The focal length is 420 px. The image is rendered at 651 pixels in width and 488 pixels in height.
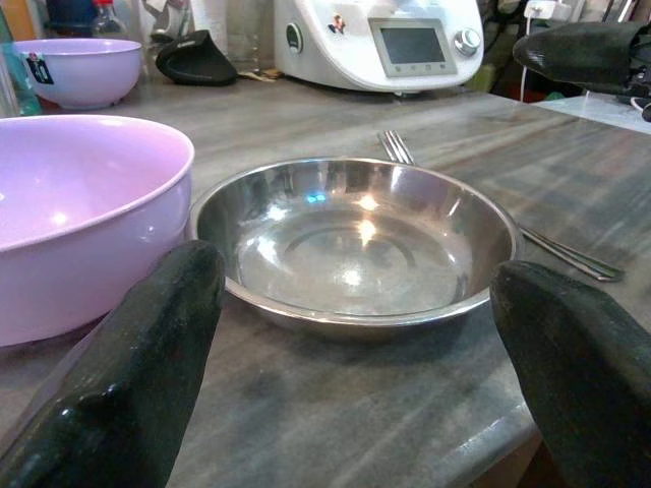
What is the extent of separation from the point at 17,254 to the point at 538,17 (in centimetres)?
85.0

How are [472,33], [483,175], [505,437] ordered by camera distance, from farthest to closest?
[472,33]
[483,175]
[505,437]

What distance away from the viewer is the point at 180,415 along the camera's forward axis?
0.074m

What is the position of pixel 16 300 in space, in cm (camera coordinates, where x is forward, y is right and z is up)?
(12.6, -9.6, -1.7)

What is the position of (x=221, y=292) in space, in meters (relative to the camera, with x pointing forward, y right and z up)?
(0.101, -0.027, -0.012)

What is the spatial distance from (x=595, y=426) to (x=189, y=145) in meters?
0.177

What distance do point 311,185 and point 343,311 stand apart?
0.096m

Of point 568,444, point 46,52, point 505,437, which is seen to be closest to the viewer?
point 568,444

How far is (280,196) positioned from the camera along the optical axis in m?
0.247

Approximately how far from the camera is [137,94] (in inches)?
21.39

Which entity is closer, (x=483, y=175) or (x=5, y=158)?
(x=5, y=158)

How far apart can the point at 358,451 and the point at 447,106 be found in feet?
1.655

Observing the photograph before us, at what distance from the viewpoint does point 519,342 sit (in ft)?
0.286

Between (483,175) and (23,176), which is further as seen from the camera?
(483,175)

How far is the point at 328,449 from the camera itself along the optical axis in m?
0.134

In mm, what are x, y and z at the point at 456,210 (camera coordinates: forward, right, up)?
(237, 72, 19)

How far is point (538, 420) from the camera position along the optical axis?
0.264 ft

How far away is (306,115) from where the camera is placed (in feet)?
1.582

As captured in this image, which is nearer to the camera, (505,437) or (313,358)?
(505,437)

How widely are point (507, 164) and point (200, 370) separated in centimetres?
35.2

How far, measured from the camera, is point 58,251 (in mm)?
122

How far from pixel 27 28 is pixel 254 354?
1.829 ft

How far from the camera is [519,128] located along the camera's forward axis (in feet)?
1.555
